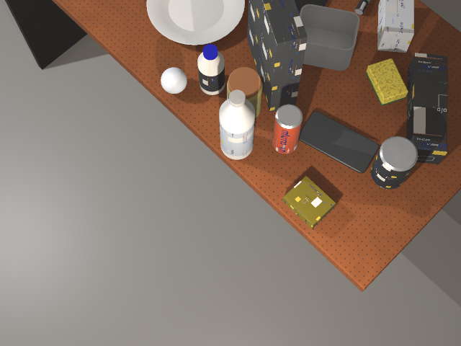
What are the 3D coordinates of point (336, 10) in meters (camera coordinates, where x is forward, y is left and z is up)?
(1.529, -0.227, 0.350)

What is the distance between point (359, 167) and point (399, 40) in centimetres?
30.1

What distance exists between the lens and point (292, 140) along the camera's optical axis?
143.3cm

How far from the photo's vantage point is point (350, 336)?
2.072 metres

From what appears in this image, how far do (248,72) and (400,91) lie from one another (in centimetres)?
33.7

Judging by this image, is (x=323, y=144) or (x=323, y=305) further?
(x=323, y=305)

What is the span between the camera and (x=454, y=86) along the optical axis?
61.24 inches

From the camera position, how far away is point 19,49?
95.65 inches

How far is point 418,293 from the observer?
6.941ft

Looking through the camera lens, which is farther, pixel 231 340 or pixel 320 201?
pixel 231 340

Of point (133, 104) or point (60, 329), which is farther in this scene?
point (133, 104)

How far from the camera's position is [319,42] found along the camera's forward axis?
159.5cm

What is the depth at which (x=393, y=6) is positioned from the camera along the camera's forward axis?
1540 millimetres

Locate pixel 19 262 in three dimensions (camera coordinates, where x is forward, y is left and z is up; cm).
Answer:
(215.8, 64.0, -27.0)

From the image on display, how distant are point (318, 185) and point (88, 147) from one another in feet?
3.436

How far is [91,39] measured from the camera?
2.442 m

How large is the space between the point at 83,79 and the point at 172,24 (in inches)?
33.70
